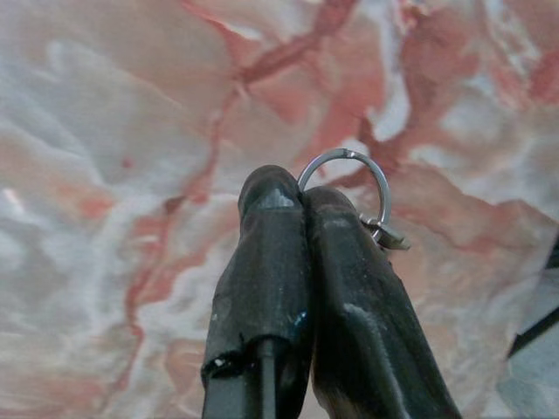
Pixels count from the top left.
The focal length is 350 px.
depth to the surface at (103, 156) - 0.19 meters
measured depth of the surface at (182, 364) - 0.28 meters
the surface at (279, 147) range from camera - 0.20 meters
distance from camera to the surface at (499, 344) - 0.35 meters
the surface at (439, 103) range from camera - 0.21 meters
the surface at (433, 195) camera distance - 0.24 meters
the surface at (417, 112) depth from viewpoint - 0.21 meters
